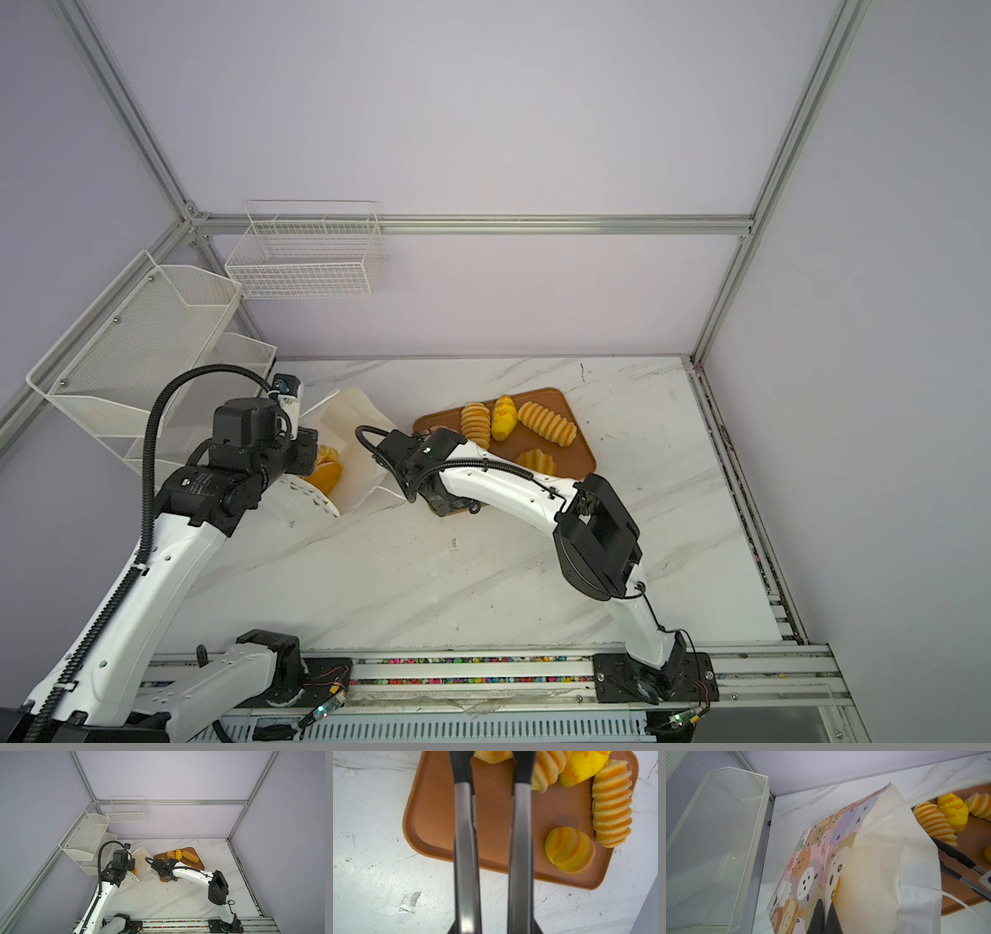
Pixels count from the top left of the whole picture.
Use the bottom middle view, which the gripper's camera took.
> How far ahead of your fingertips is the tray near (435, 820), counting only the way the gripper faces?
9 centimetres
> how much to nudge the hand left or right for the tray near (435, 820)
left by 7 centimetres
